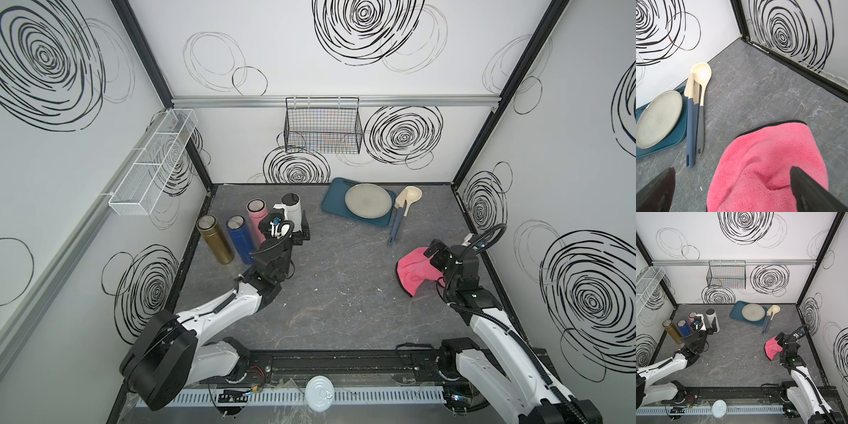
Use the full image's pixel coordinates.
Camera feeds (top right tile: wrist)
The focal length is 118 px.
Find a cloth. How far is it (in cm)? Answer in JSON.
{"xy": [768, 155], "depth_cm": 19.2}
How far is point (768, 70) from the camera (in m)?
0.35
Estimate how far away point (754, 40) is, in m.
0.53
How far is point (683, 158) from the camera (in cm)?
31.2
